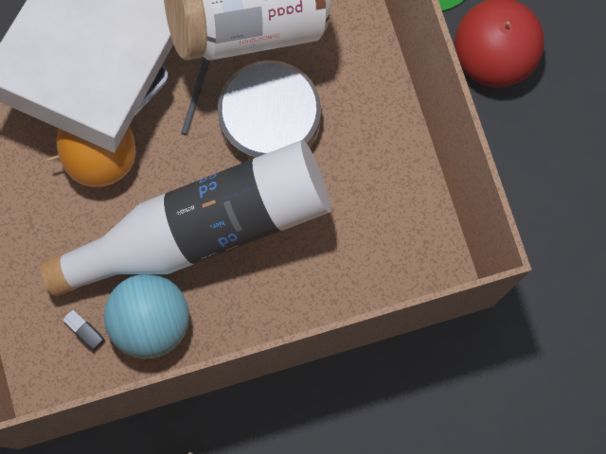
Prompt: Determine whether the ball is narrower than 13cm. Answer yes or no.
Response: yes

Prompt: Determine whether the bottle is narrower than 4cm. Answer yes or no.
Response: no

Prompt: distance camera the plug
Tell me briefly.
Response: 95.8cm or so.

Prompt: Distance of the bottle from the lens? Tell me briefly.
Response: Maybe 90.1cm.

